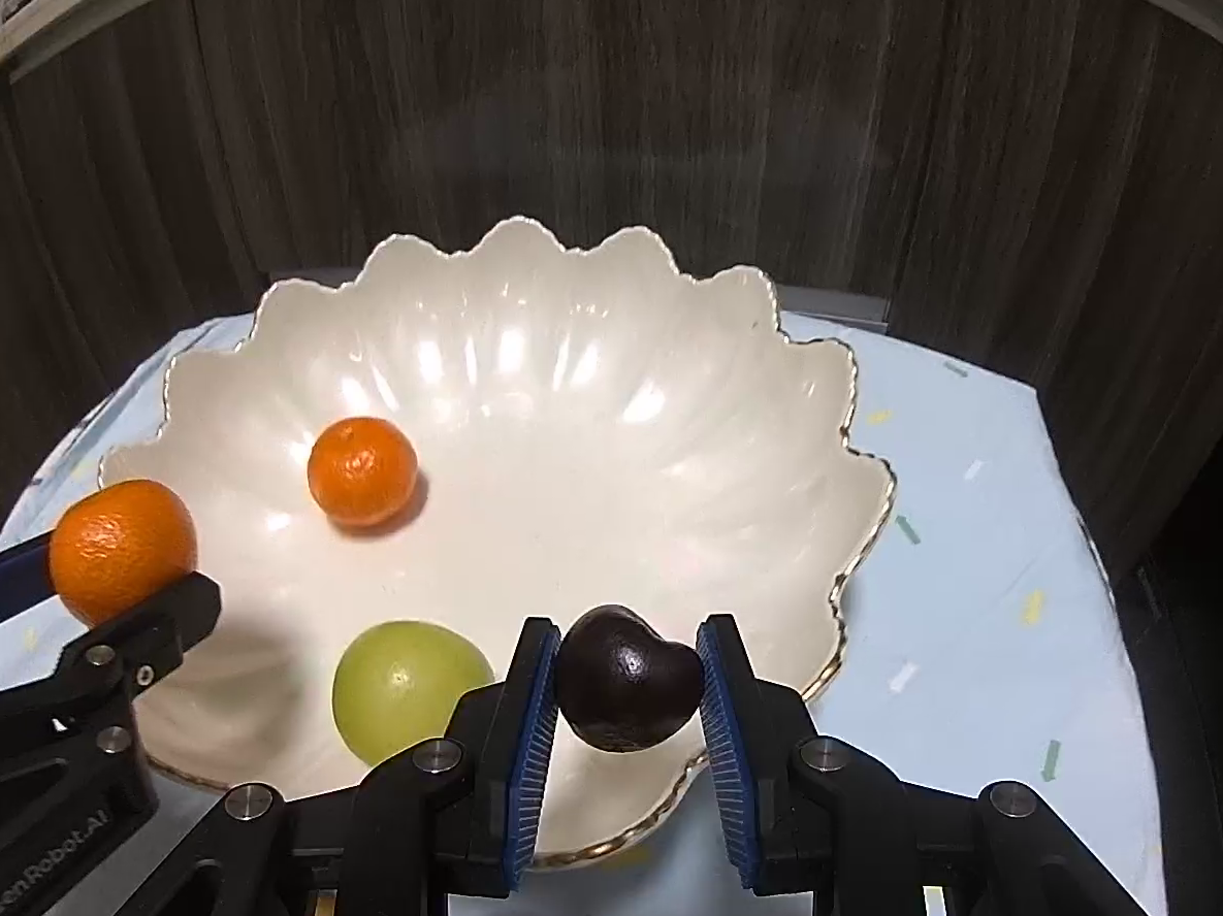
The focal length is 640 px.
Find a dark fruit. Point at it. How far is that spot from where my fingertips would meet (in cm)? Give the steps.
Where the fingertips would meet: pixel (632, 644), depth ≈ 12.9 cm
Dark fruit: pixel (629, 680), depth ≈ 10.0 cm
Ahead = object depth − fingertip depth = 10.0 − 12.9 = -2.9 cm
Right of the fingertips ≈ -0.1 cm
Down from the fingertips ≈ -0.2 cm
Total distance = √(ahead² + right² + down²) = √((-2.9)² + (-0.1)² + (-0.2)²) = 2.9 cm
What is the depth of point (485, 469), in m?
0.27
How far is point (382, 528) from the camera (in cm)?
24.6
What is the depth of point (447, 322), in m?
0.30
